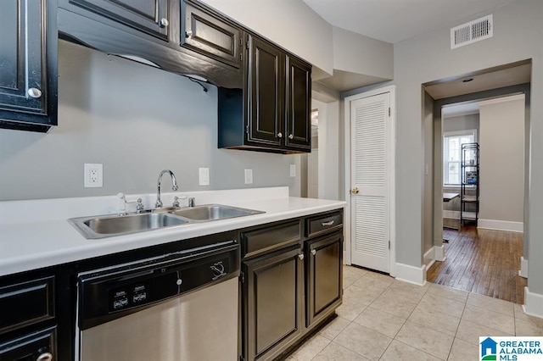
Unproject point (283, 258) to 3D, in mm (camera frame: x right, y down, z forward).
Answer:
(75, 478, 1562)

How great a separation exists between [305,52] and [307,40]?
13 centimetres

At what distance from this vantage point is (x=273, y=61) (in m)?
1.93

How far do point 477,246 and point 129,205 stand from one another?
5.12 metres

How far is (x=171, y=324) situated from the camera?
1.04 metres

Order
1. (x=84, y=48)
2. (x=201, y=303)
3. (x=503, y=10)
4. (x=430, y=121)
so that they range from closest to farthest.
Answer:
(x=201, y=303) < (x=84, y=48) < (x=503, y=10) < (x=430, y=121)

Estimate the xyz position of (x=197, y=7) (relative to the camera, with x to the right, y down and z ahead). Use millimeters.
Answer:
(-425, -994, 1470)

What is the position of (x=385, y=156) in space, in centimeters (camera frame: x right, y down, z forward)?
(133, -28, 299)

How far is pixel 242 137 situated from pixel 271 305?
1085mm

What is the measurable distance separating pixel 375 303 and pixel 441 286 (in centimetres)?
95

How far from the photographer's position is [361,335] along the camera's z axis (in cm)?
189

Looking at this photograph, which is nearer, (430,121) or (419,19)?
(419,19)

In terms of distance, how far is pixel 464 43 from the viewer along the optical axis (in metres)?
2.48

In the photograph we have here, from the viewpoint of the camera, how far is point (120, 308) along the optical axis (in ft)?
2.95

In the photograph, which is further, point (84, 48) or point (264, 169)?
point (264, 169)

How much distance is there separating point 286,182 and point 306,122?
26.7 inches

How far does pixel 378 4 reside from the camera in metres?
2.25

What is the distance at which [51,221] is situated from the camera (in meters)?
1.22

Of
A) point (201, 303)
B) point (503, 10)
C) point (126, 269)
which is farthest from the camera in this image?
point (503, 10)

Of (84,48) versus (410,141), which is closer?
(84,48)

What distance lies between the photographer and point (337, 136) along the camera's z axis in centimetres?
332

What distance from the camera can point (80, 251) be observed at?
829 mm

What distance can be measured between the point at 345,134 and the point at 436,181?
149 cm
